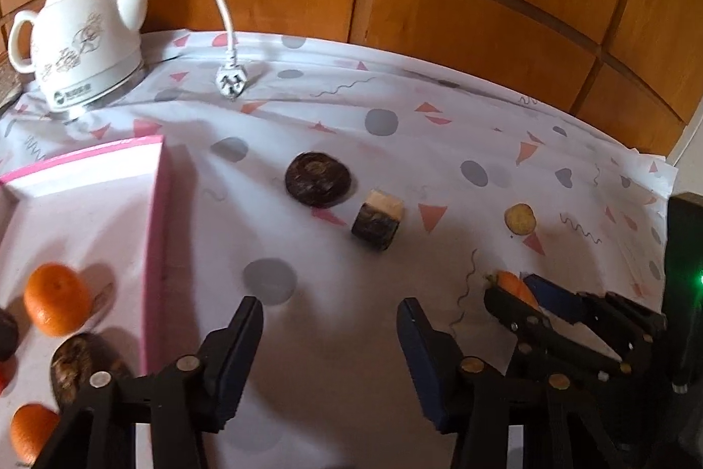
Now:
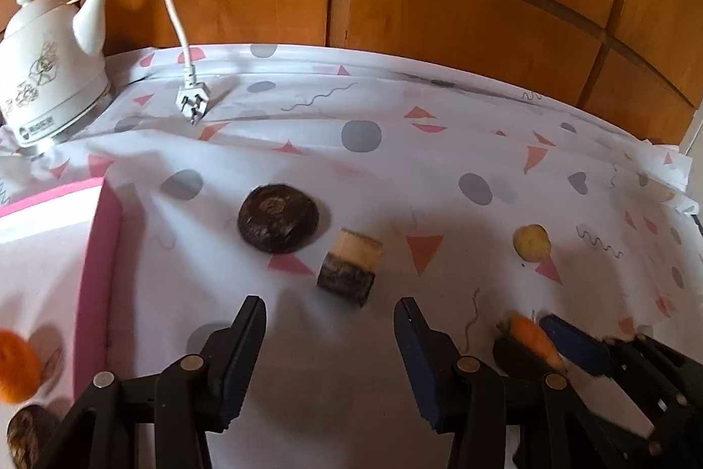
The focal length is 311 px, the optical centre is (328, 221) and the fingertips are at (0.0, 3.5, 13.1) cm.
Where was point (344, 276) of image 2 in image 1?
[375, 221]
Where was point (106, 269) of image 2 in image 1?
[163, 215]
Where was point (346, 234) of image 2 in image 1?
[376, 192]
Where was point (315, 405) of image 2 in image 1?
[344, 333]
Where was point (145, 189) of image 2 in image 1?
[196, 150]
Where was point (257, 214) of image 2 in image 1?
[303, 172]
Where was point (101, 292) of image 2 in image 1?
[159, 233]
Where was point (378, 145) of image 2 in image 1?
[395, 131]
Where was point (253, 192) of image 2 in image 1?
[298, 157]
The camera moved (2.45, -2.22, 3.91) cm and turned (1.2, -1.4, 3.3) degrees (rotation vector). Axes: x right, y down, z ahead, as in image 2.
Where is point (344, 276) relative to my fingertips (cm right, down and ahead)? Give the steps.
Same point in image 1: (375, 221)
Lens distortion: small
With the camera's turn undone = (375, 221) rotated by (-1.2, 1.4, -3.3) degrees = (383, 225)
Disparity in y = 225 - 276 = -51 px
Pixels from centre = 225 - 221 = 4 px
Depth = (focal length * move down - pixels from centre * move ahead) / disparity = (311 * (-2.22) - 4 * 3.91) / (-51) = (-690.42 - 15.64) / (-51) = -706.06 / (-51) = 13.8 cm
Right of the camera = (x - centre x) * depth / focal length = (344 - 328) * 13.8 / 311 = 0.7 cm
Down from the camera = (y - centre y) * depth / focal length = (276 - 221) * 13.8 / 311 = 2.4 cm
From the fingertips = (right, down, depth) - fingertips = (0.7, 2.4, 13.8) - (0.0, 3.5, 13.1) = (0.7, -1.1, 0.7) cm
Would the fingertips close on that exact spot? maybe
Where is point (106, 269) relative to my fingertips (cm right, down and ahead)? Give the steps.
Same point in image 1: (163, 215)
Lens distortion: too large to triangulate
Estimated depth ≈ 13.7 cm
Right of the camera ≈ -12.2 cm
Down from the camera ≈ 2.7 cm
From the fingertips = (right, down, depth) - fingertips = (-12.2, 2.7, 13.7) - (0.0, 3.5, 13.1) = (-12.2, -0.8, 0.6) cm
Would the fingertips close on that exact spot? no
